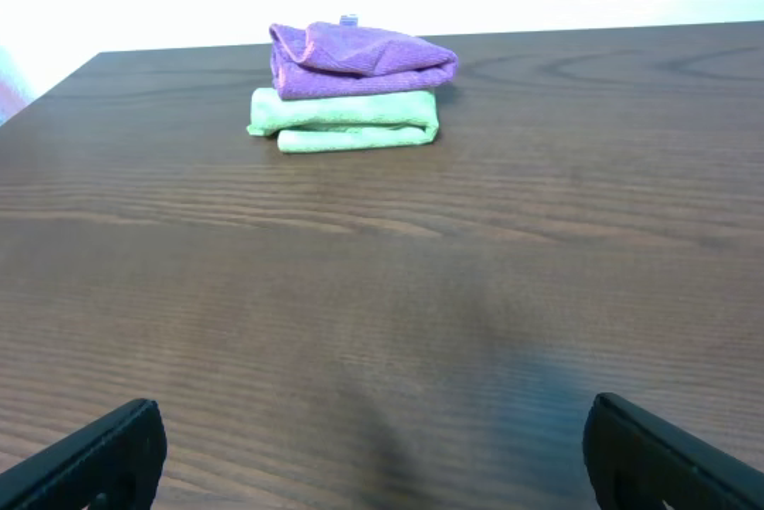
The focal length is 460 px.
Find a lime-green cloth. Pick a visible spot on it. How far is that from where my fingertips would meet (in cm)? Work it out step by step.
Where the fingertips would meet: at (361, 419), depth: about 9.5 cm
Lime-green cloth: at (351, 122), depth: about 38.8 cm
Forward = object depth - fingertip depth = 38.8 - 9.5 = 29.3 cm
Right of the fingertips: about -1.1 cm
Down from the fingertips: about -14.6 cm
Total distance = sqrt(forward^2 + right^2 + down^2) = sqrt(29.3^2 + (-1.1)^2 + (-14.6)^2) = 32.8 cm
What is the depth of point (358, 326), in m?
0.272
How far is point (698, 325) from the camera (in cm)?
24.6
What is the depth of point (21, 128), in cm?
51.4
